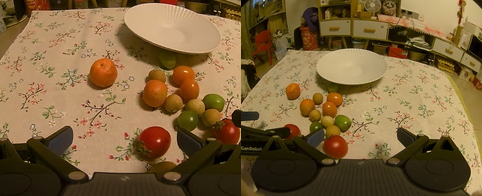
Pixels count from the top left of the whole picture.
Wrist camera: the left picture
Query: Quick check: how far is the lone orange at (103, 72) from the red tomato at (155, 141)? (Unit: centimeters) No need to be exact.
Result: 12 cm
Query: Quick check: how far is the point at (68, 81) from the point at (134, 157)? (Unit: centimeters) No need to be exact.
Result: 16 cm
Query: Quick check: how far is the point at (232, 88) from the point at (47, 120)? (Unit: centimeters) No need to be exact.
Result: 31 cm
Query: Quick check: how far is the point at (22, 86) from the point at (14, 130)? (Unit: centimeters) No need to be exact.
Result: 9 cm
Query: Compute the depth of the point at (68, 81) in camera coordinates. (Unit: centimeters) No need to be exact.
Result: 26 cm
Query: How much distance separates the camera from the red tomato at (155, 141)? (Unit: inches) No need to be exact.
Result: 7 in
